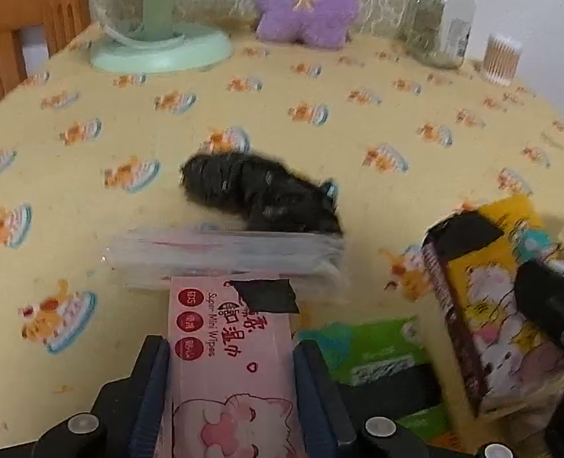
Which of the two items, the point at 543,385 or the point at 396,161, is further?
the point at 396,161

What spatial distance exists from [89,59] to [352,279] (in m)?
0.412

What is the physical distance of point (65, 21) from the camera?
514 millimetres

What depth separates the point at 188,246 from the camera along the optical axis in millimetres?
169

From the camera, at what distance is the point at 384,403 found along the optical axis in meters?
0.128

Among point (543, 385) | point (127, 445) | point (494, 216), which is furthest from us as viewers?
point (494, 216)

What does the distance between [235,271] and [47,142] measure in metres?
0.210

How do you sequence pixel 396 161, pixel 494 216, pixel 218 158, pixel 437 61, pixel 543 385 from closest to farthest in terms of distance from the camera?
1. pixel 543 385
2. pixel 494 216
3. pixel 218 158
4. pixel 396 161
5. pixel 437 61

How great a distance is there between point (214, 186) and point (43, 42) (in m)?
0.575

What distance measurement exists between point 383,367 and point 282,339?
0.043 meters

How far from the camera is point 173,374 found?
0.356 ft

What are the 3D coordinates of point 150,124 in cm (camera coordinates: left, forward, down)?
(10.2, 30.4, -8.4)

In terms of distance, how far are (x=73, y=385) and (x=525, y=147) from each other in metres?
0.426

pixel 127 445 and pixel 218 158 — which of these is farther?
pixel 218 158

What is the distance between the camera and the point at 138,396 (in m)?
0.083

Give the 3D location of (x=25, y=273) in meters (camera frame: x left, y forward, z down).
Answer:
(0.131, 0.179, 0.022)

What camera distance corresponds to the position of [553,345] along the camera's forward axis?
105 mm

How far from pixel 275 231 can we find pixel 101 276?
0.088 metres

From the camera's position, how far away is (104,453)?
0.065 m

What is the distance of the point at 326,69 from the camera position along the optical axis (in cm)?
43.8

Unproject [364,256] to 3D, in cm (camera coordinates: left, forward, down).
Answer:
(-4.5, 21.8, 1.5)

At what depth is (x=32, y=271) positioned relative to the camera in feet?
0.593

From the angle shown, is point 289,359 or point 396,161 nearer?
point 289,359
